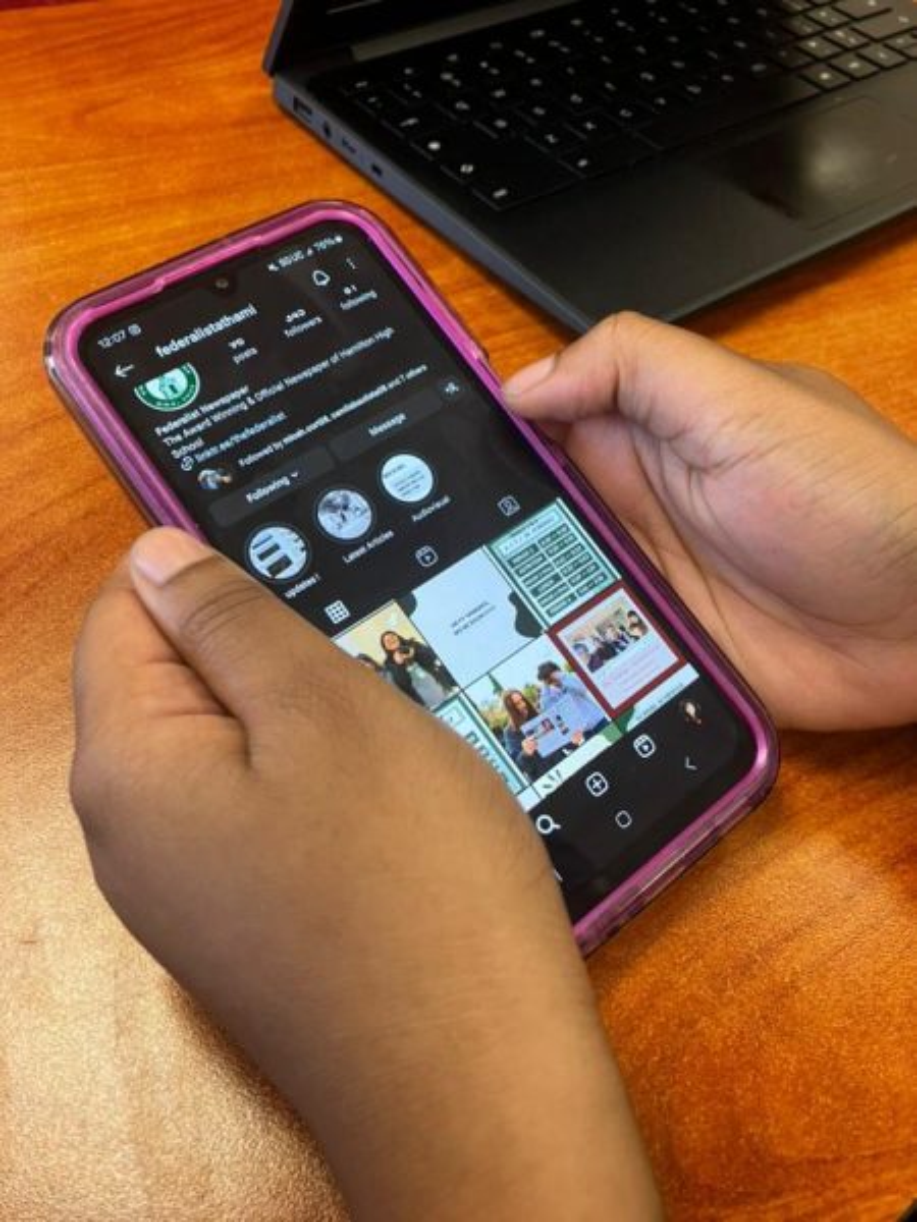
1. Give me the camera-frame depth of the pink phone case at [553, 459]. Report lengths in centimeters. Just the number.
36.2
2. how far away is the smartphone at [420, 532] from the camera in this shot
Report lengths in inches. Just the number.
13.7
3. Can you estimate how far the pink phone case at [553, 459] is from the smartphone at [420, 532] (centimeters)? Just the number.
3.5
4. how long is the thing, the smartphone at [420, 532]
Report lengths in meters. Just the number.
0.160
